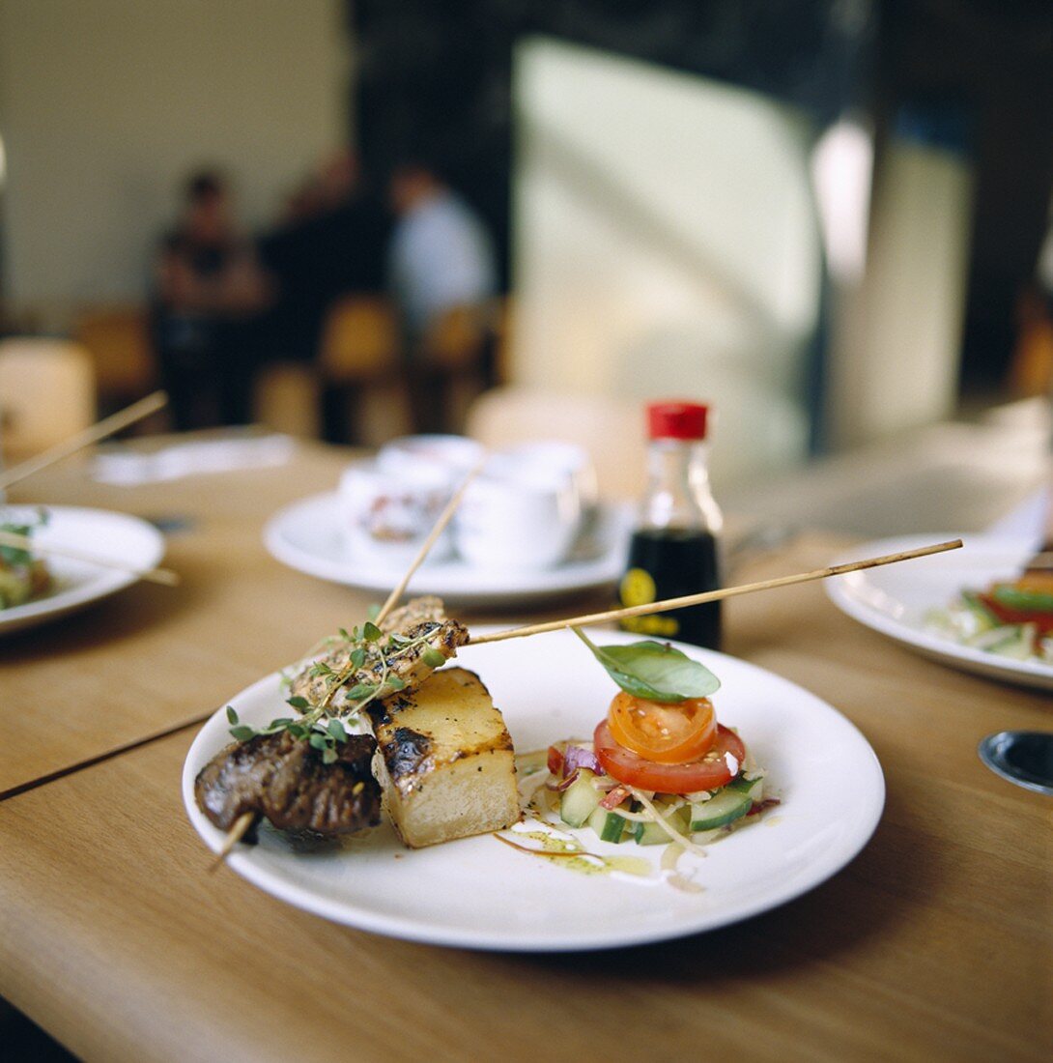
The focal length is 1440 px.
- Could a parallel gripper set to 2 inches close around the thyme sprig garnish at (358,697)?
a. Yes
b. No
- a
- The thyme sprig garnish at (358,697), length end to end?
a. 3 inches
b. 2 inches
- a
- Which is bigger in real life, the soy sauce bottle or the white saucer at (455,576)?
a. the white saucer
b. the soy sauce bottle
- a
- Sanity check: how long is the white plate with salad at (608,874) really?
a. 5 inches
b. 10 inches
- b
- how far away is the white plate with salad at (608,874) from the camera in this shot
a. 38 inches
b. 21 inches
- b
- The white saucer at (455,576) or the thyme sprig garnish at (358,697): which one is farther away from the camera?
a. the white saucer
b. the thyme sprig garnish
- a
